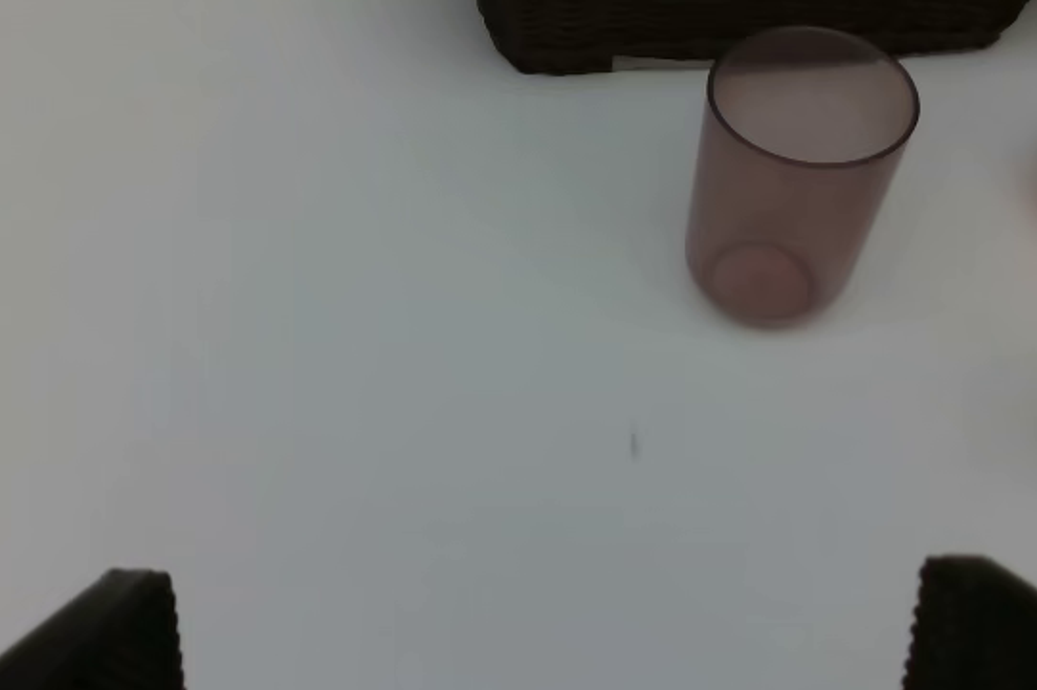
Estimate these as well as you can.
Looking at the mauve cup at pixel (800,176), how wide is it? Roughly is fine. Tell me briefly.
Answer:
Measured across, the mauve cup at pixel (800,176) comes to 6 centimeters.
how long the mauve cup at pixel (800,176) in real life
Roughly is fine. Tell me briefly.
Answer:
Physically, the mauve cup at pixel (800,176) is about 11 centimeters in length.
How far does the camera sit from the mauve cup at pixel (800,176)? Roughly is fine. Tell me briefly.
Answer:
The mauve cup at pixel (800,176) lies at roughly 37 centimeters from the camera.
